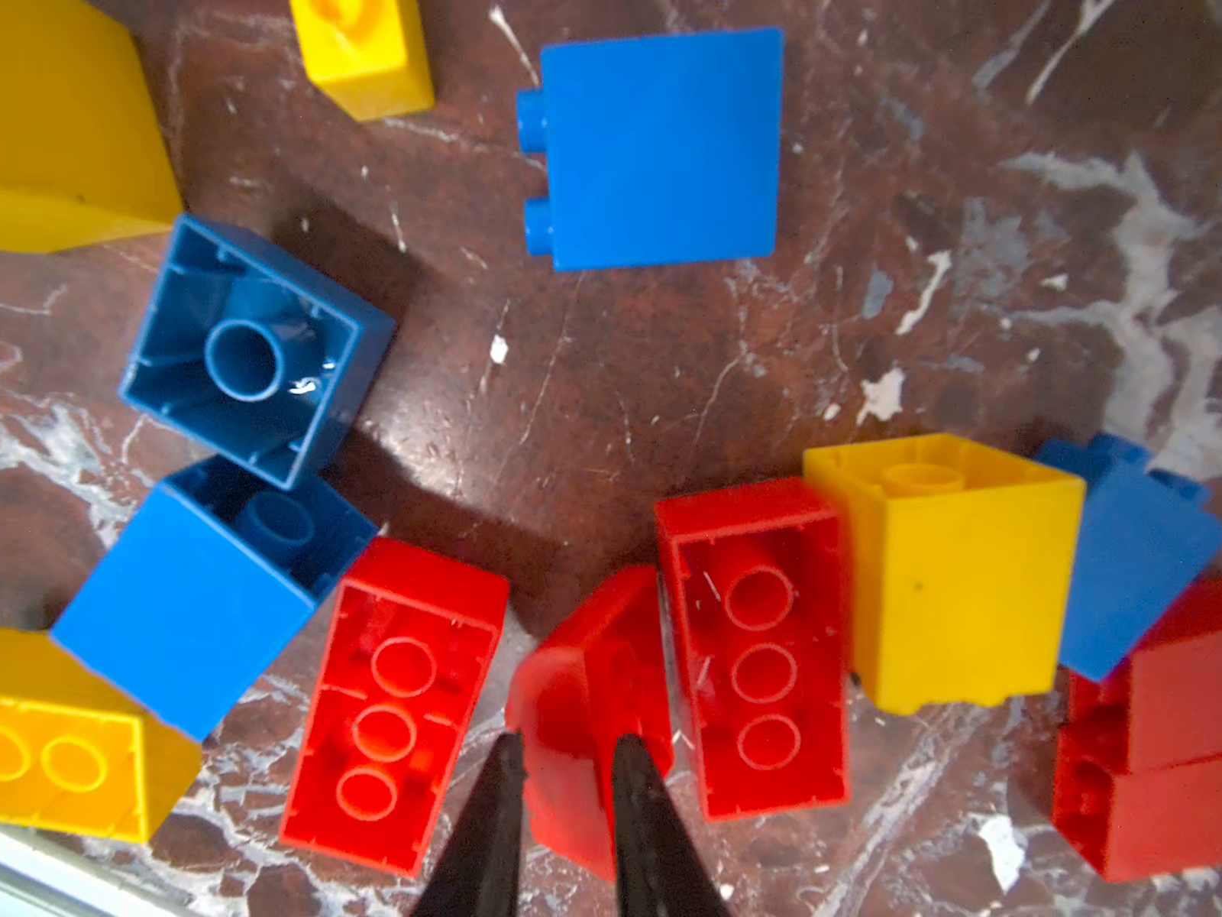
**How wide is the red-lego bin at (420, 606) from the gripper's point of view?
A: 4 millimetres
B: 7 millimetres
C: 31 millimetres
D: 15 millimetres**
C

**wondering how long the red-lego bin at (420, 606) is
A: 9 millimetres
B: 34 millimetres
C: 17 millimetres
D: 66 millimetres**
D

